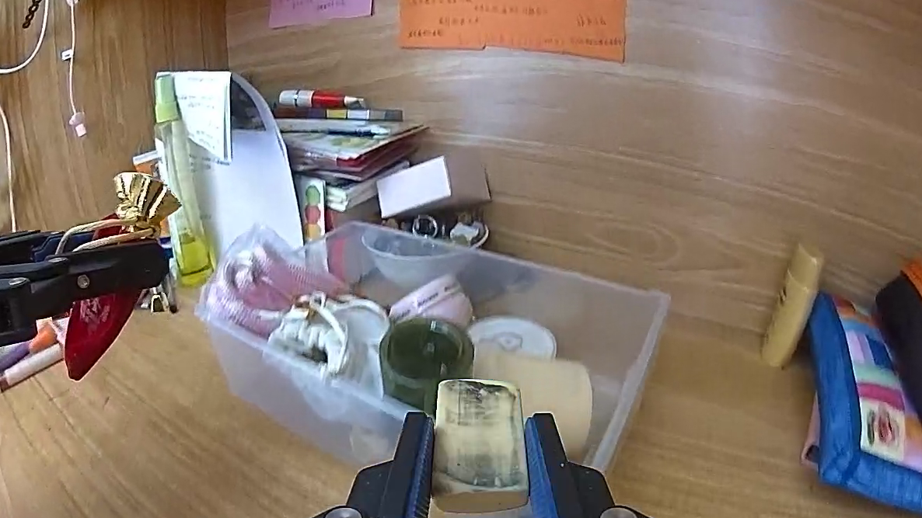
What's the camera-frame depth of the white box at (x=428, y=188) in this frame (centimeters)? 37.7 centimeters.
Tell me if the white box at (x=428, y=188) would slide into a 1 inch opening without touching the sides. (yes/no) No.
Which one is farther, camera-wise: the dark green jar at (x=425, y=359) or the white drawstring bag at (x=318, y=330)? The white drawstring bag.
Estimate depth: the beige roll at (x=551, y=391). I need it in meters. 0.238 meters.
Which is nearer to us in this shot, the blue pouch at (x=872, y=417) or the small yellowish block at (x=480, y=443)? The small yellowish block.
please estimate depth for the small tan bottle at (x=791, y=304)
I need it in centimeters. 30.7 centimeters.
